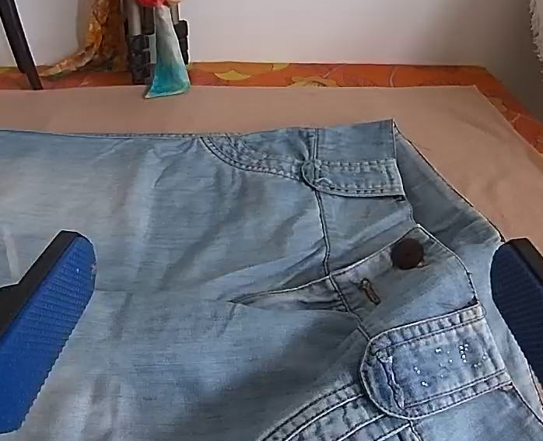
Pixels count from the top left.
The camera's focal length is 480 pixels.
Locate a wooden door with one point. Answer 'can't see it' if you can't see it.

can't see it

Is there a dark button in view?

Yes

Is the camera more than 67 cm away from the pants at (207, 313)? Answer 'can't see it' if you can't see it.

No

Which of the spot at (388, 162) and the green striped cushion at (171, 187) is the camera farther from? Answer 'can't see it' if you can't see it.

can't see it

